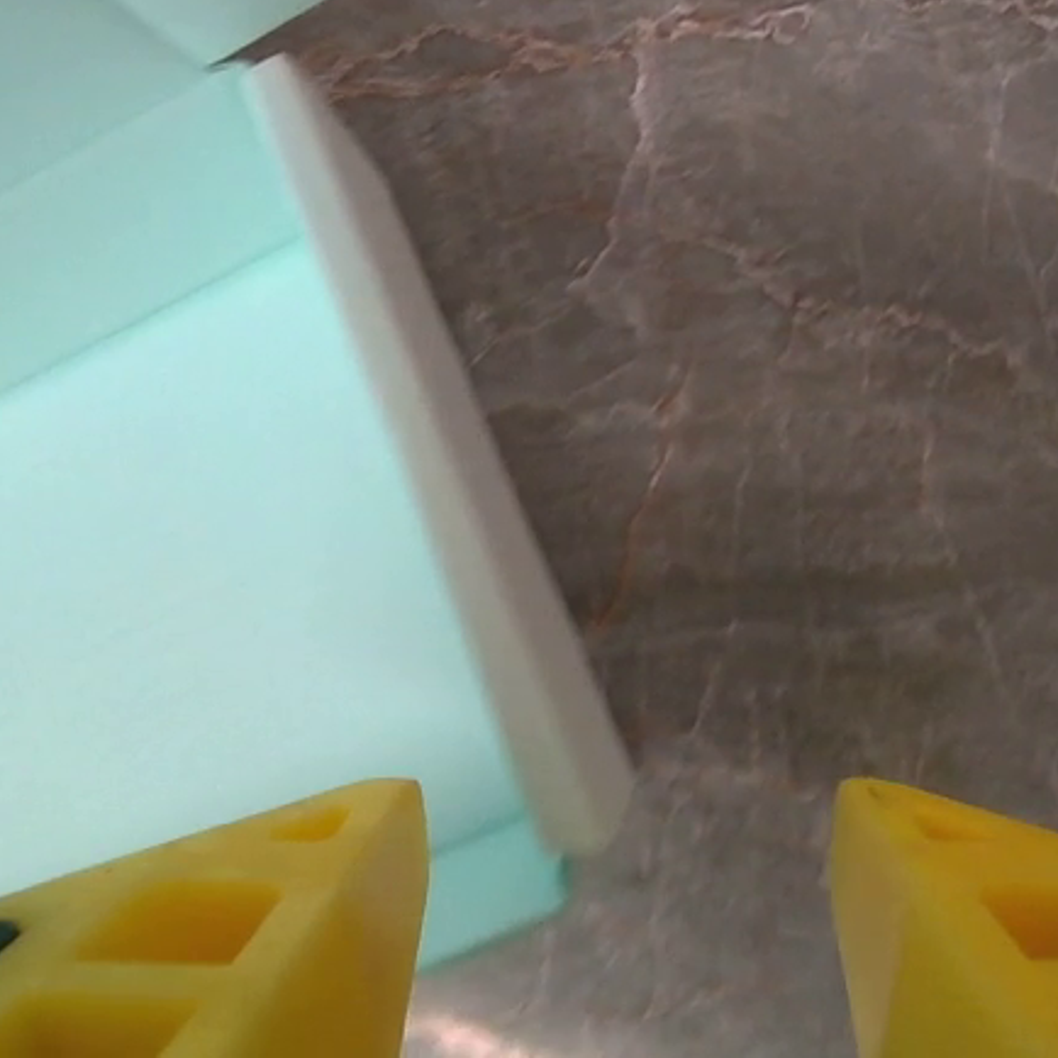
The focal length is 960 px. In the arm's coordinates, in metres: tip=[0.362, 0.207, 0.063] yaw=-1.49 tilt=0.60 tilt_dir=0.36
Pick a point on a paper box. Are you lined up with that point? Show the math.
Paper box: at (106, 571)
Going straight down, the gripper lands at: (689, 744)
Offset right in the image ≈ -0.097 m
Offset up in the image ≈ 0.026 m
Image right, in the arm's axes = (cos(yaw), sin(yaw)) = (cos(-1.49), sin(-1.49)) = (0.081, -0.997)
Image up, in the arm's axes = (-sin(yaw), cos(yaw)) = (0.997, 0.081)
Move = offset right × image right + offset up × image up = -0.097 × (0.081, -0.997) + 0.026 × (0.997, 0.081) = (0.018, 0.099) m
Goal = tip + move = (0.362, 0.207) + (0.018, 0.099) = (0.380, 0.306) m
Length of the move = √(0.018² + 0.099²) = 0.101 m
Lined up (within 0.02 m)? 0.101 ≥ 0.02, so no
